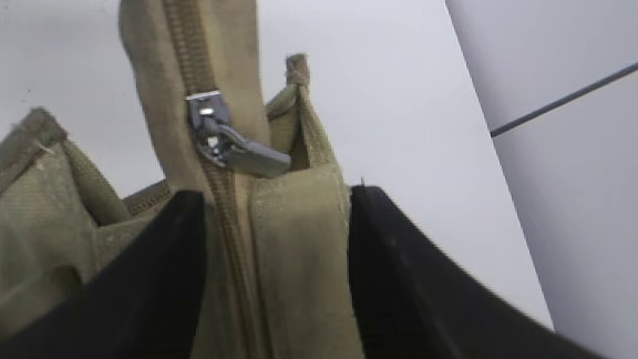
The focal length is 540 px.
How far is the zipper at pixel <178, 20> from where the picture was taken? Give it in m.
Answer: 0.119 meters
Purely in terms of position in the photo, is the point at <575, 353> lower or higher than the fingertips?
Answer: lower
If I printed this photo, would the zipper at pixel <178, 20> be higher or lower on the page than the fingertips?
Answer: higher
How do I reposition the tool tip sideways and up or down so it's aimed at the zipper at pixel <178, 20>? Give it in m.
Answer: 0.022 meters to the left, 0.044 meters up
